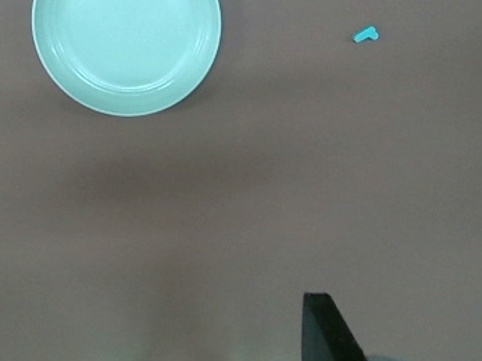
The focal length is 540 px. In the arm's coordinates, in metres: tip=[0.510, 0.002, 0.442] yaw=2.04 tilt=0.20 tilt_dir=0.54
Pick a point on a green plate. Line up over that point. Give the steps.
Green plate: at (127, 13)
Spot straight below the gripper: (163, 45)
Gap right in the picture ≈ -0.038 m
Gap up in the picture ≈ 0.035 m
Picture right, in the arm's axes = (cos(yaw), sin(yaw)) = (cos(2.04), sin(2.04)) = (-0.452, 0.892)
Picture up, in the arm's axes = (-sin(yaw), cos(yaw)) = (-0.892, -0.452)
Move = gap right × picture right + gap up × picture up = -0.038 × (-0.452, 0.892) + 0.035 × (-0.892, -0.452) = (-0.014, -0.050) m
Target = tip + move = (0.510, 0.002) + (-0.014, -0.050) = (0.496, -0.048) m
Distance to move = √((-0.014)² + (-0.050)²) = 0.052 m
Lined up already (within 0.02 m)? 0.052 ≥ 0.02, so no
